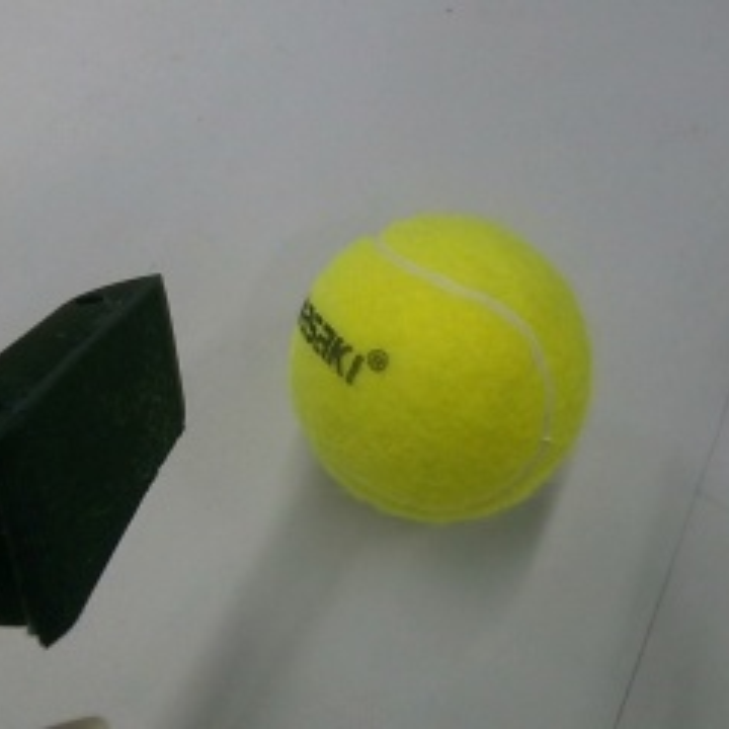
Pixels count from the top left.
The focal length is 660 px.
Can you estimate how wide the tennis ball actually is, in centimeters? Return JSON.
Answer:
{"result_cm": 6.1}
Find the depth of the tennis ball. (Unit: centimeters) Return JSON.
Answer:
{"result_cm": 11.7}
